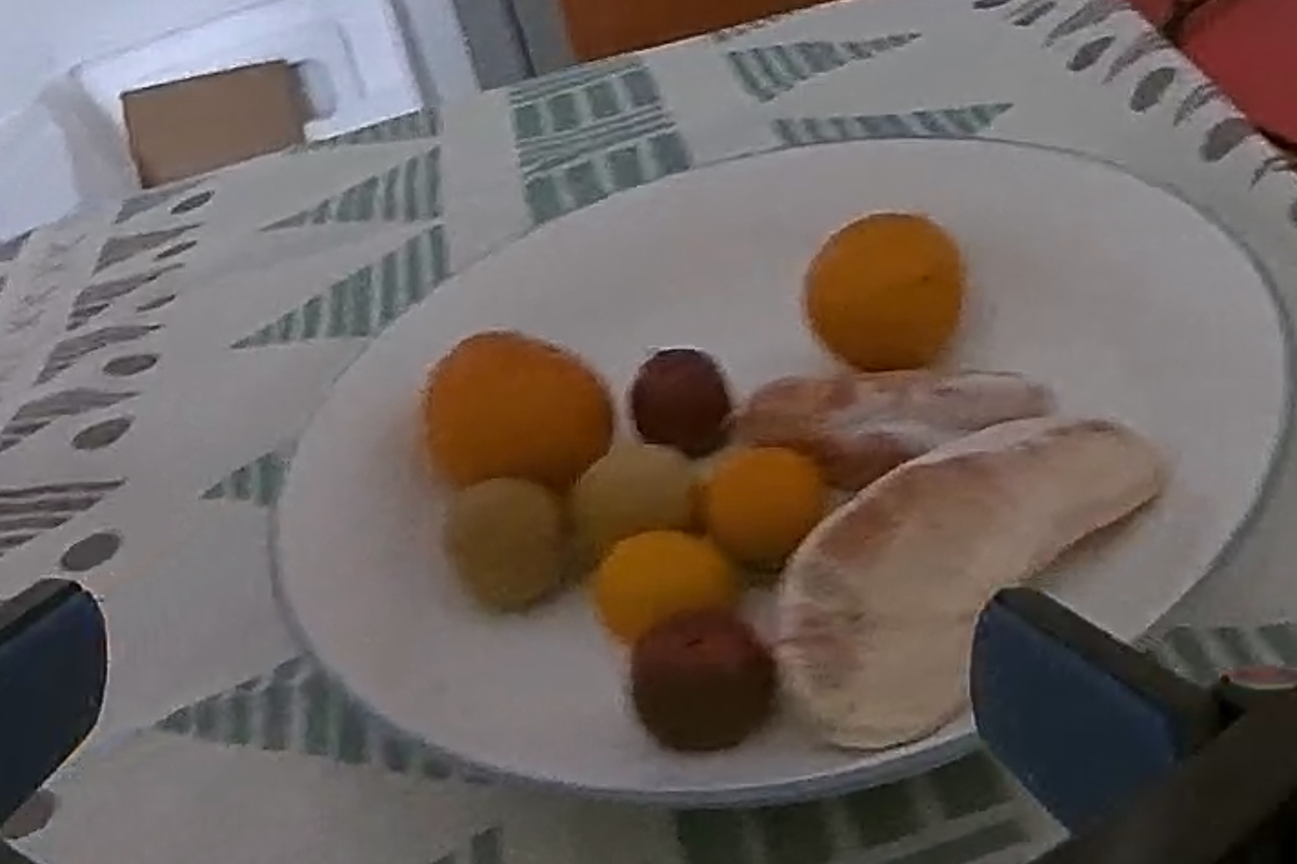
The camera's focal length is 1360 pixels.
(1) Distance of the peeled segment at pixel (879, 606) from the lens?
Solution: about 22.4 cm
(2) Looking at the picture, what's the actual width of the green fruit at pixel (506, 541)?
Solution: about 2.5 cm
(3) Straight-line distance, the peeled segment at pixel (879, 606) to the white plate at pixel (1112, 293)?
Solution: about 9.9 cm
